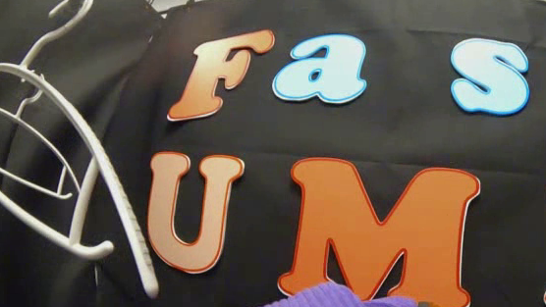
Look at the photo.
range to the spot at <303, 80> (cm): 66
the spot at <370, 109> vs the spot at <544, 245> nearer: spot at <544, 245>
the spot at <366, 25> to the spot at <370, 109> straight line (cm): 28
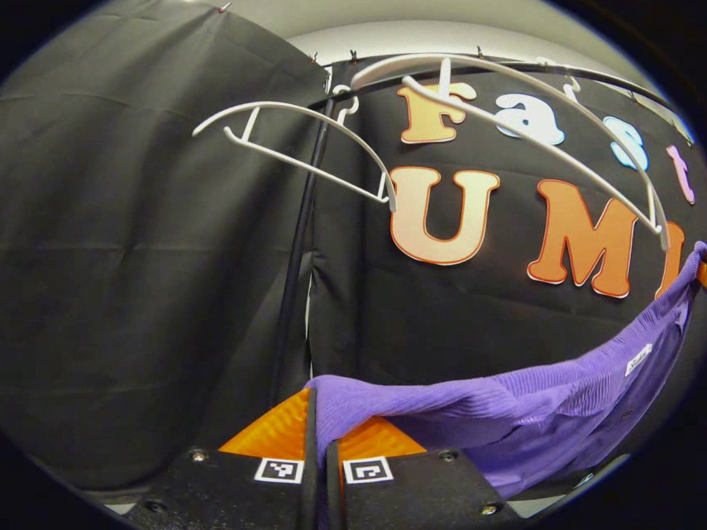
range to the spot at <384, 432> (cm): 9
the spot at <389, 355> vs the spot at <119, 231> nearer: spot at <119, 231>
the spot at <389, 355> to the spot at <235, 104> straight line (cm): 99
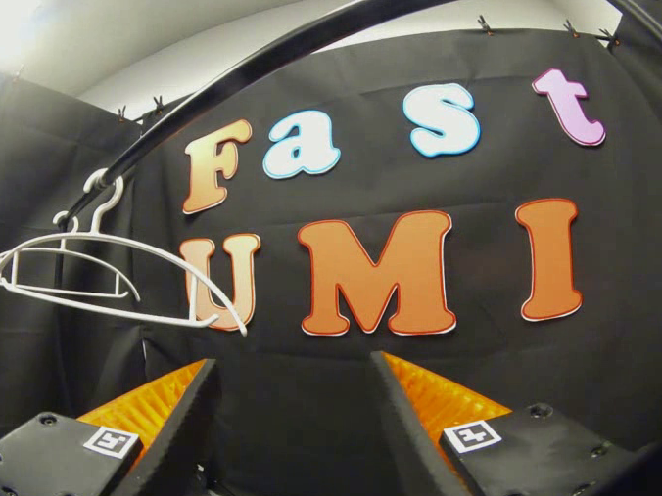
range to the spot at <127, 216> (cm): 85
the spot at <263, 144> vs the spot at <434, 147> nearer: spot at <434, 147>
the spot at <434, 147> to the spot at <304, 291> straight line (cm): 47
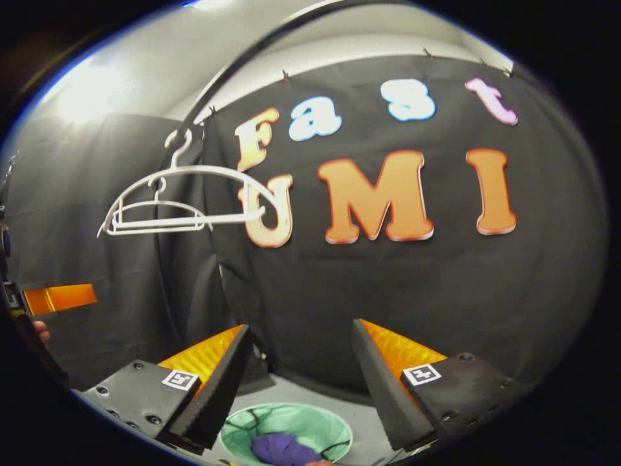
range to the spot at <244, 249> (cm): 86
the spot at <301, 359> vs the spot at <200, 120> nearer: spot at <301, 359>
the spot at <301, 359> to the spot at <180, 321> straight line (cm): 58
